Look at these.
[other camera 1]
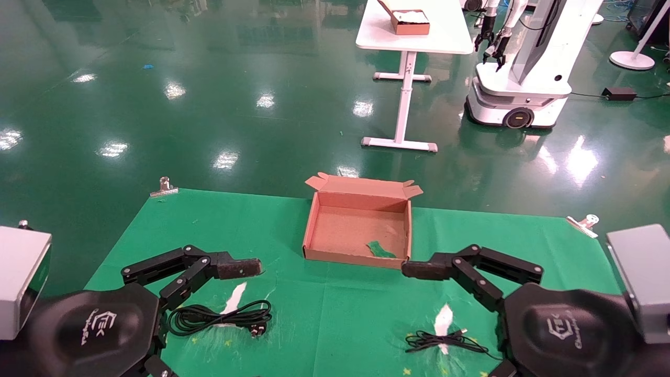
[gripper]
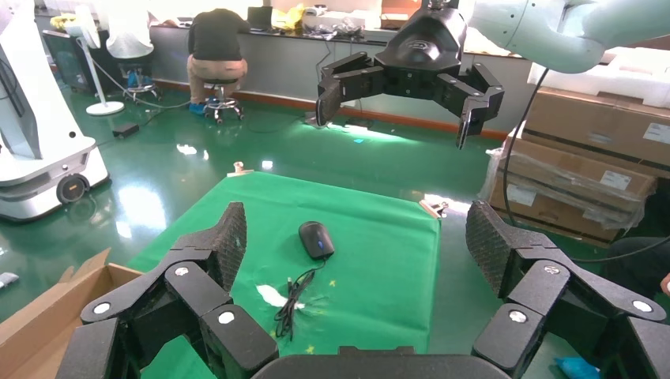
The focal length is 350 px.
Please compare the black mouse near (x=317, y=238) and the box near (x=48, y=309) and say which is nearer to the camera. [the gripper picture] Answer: The box
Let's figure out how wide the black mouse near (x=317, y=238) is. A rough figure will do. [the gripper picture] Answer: ~57 mm
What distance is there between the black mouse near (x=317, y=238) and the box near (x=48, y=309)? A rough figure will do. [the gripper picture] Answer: ~448 mm
